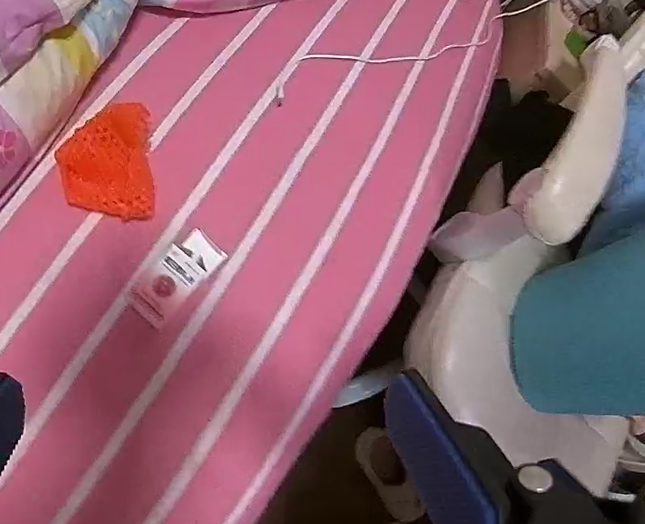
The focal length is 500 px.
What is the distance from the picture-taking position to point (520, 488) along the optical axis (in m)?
0.08

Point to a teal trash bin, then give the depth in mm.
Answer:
(628, 319), 463 mm

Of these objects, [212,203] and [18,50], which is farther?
[212,203]

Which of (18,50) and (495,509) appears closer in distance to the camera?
(495,509)

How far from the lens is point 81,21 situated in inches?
14.01

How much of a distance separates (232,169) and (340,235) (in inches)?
5.07

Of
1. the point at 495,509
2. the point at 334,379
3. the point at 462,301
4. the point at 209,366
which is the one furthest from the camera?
the point at 462,301

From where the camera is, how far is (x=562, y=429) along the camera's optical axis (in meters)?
0.65

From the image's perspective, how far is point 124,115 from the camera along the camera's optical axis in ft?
1.27

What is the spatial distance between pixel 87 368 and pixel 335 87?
1.330 feet

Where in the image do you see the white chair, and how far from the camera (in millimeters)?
(474, 355), 588 millimeters

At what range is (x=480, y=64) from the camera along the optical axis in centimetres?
73.2

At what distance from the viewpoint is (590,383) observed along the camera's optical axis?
1.696ft

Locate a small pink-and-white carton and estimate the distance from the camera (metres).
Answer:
[177, 278], 0.393 metres

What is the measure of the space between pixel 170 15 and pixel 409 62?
12.53 inches

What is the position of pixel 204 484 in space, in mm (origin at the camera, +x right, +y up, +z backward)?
(-94, -197, -397)

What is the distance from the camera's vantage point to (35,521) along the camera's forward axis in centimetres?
32.0

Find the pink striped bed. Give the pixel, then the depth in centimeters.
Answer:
(288, 218), 49.0 centimeters

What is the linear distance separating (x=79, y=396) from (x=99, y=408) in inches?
0.77

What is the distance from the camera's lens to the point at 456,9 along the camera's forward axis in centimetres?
72.4

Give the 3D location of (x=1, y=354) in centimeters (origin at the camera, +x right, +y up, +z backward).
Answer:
(-25.8, -8.1, -34.1)

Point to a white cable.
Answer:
(385, 56)
